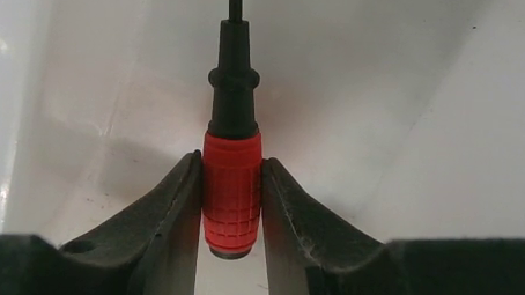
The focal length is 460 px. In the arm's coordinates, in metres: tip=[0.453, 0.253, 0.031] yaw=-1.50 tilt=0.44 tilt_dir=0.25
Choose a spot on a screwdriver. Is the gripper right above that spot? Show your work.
Screwdriver: pixel (231, 147)
Going straight down, the gripper lands at: (230, 166)
Error right in the image ~ 0.002 m
Error up in the image ~ 0.015 m
Image right, in the arm's axes = (cos(yaw), sin(yaw)) = (cos(-1.50), sin(-1.50)) = (0.071, -0.997)
Image up, in the arm's axes = (-sin(yaw), cos(yaw)) = (0.997, 0.071)
Move = error right * image right + error up * image up = 0.002 * (0.071, -0.997) + 0.015 * (0.997, 0.071) = (0.015, -0.001) m
Target = tip + move = (0.453, 0.253) + (0.015, -0.001) = (0.468, 0.252) m
Length of the move = sqrt(0.015**2 + (-0.001)**2) = 0.015 m
Lined up (within 0.02 m)? 0.015 < 0.02, so yes
